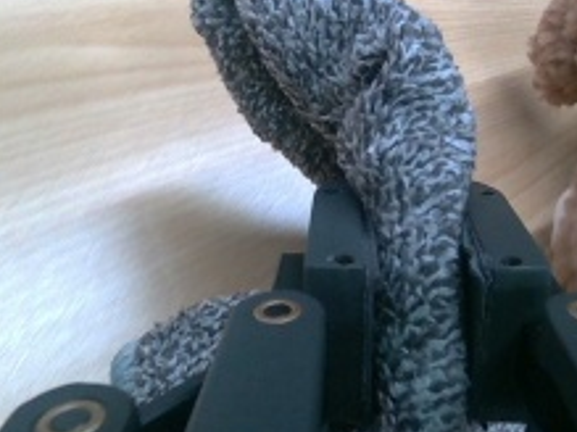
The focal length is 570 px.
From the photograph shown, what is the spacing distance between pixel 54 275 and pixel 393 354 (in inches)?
4.23

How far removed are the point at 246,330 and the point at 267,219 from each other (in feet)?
0.376

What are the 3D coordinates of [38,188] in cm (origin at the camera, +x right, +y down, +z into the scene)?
(-6.8, -0.7, 16.9)

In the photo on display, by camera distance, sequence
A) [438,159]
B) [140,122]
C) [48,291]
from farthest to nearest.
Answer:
[140,122]
[48,291]
[438,159]

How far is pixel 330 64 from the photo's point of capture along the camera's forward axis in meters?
0.104

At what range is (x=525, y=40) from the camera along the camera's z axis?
28.0cm

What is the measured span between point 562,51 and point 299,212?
0.121m

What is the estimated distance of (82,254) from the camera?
0.541ft

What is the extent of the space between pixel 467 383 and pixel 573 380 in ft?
0.077

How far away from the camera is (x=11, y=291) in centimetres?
15.5

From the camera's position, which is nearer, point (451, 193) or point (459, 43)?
point (451, 193)

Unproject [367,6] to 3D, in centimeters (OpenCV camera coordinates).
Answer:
(1.4, -3.8, 10.3)

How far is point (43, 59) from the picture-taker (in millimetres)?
186

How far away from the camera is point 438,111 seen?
9.6cm

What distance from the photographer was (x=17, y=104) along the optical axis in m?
0.177

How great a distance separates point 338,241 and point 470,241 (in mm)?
21

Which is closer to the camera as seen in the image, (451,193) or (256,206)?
(451,193)

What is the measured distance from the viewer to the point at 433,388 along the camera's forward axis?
8.3 cm

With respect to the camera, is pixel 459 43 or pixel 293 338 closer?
pixel 293 338

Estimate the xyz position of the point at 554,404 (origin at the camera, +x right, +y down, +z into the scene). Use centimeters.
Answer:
(3.5, 2.5, 7.0)

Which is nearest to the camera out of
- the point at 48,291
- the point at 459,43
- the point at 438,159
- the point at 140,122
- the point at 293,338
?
the point at 293,338

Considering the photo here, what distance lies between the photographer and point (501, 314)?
79 millimetres
